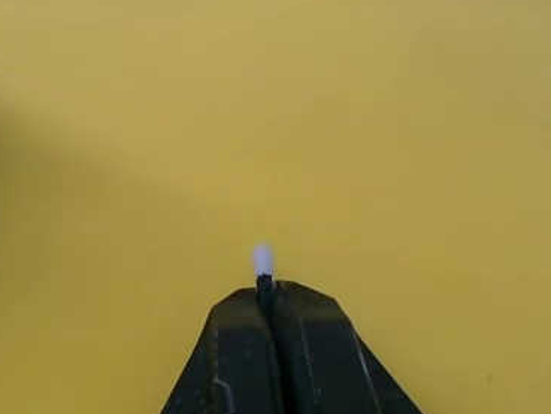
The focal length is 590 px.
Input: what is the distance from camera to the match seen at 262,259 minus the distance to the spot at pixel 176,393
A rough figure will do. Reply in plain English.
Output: 51 mm.
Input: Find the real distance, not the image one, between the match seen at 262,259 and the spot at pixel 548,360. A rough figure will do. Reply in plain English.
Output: About 59 mm, straight-line.
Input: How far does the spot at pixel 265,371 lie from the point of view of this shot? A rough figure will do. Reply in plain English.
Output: The camera is 68 mm from the spot at pixel 265,371.
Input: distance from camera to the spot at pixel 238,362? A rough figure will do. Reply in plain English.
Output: About 69 mm.
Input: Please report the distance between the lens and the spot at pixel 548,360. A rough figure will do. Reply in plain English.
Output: Roughly 117 mm from the viewpoint.
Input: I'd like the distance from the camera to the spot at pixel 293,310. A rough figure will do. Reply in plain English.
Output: About 80 mm.
